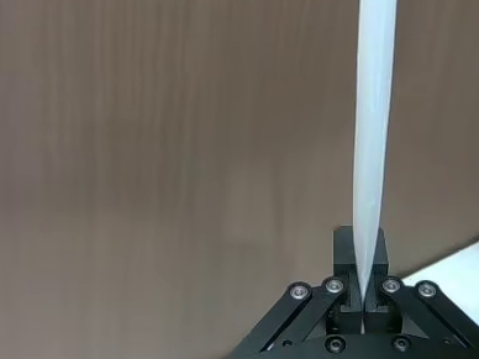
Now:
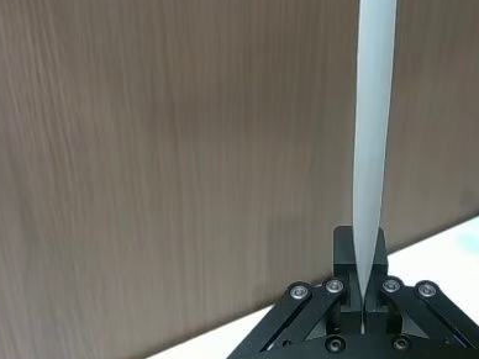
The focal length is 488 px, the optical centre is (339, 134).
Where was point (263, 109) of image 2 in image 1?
[115, 185]
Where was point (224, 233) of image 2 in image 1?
[61, 334]
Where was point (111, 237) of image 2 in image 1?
out of view
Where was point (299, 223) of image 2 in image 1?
[166, 313]
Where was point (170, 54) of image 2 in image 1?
out of view
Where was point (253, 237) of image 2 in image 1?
[104, 334]
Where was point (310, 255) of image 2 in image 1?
[182, 348]
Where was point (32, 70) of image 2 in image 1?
out of view
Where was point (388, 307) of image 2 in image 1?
on the gripper
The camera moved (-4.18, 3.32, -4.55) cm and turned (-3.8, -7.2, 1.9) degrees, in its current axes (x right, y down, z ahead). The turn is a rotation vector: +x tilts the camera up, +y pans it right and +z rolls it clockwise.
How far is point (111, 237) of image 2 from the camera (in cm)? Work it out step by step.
Match in image 1: out of view, so can't triangulate
Depth: about 31.7 cm
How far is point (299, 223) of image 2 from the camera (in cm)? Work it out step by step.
Match in image 1: (166, 313)
Lens distortion: small
With the camera's turn undone = (166, 313) rotated by (3.8, 7.2, -1.9) degrees = (240, 276)
Disparity in x = 240 - 299 = -59 px
Pixels from centre = 240 - 339 = -99 px
Depth = (focal length * move right - pixels from centre * move ahead) / disparity = (488 * (-4.18) - (-99) * (-4.55)) / (-59) = (-2039.84 - 450.45) / (-59) = -2490.29 / (-59) = 42.2 cm
